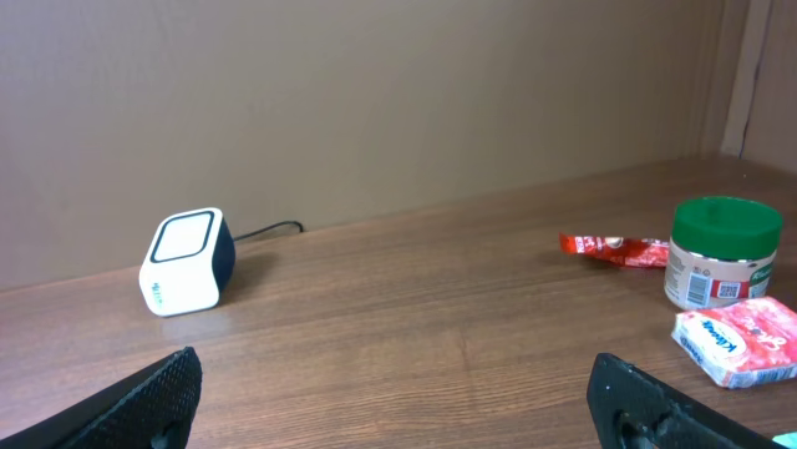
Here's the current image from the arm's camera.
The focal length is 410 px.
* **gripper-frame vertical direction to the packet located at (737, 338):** down
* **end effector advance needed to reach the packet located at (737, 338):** 15.4 centimeters
